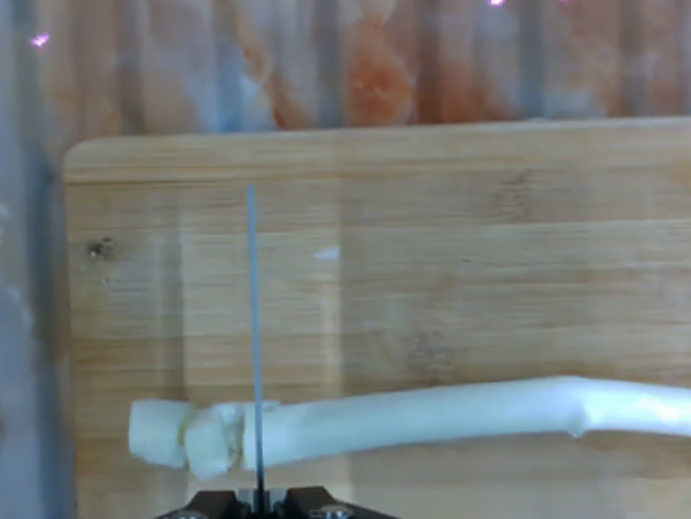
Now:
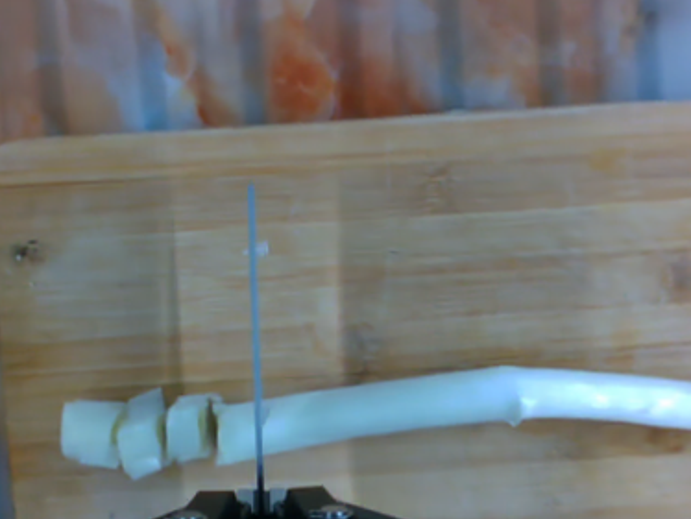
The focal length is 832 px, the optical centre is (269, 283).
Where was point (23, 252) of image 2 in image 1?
[97, 249]
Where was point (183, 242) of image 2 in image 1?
[256, 244]
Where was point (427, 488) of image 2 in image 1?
[493, 501]
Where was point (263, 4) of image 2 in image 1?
[342, 9]
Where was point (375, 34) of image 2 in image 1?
[454, 40]
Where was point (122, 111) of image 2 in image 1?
[199, 112]
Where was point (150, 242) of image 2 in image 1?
[223, 243]
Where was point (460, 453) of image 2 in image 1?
[529, 466]
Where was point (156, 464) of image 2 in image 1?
[222, 464]
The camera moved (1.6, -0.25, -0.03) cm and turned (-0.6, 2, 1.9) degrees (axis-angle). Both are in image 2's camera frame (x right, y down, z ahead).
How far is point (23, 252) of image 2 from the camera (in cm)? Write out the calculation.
Match in image 1: (97, 249)
Lens distortion: small
Without the rotation = (97, 249) rotated by (0.6, -2, -1.9) degrees = (65, 246)
Parallax in x = 65 - 23 = 42 px
Pixels from centre = 65 - 269 = -204 px
Depth = (focal length × move right - pixels from centre × move ahead) / parallax = (832 × 1.6 - (-204) × (-0.03)) / 42 = (1331.2 - 6.12) / 42 = 1325.08 / 42 = 31.5 cm
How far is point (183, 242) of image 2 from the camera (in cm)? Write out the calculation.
Match in image 1: (256, 244)
Lens distortion: small
Without the rotation = (256, 244) rotated by (0.6, -2, -1.9) degrees = (225, 236)
Parallax in x = 225 - 183 = 42 px
Pixels from centre = 225 - 269 = -44 px
Depth = (focal length × move right - pixels from centre × move ahead) / parallax = (832 × 1.6 - (-44) × (-0.03)) / 42 = (1331.2 - 1.32) / 42 = 1329.88 / 42 = 31.7 cm
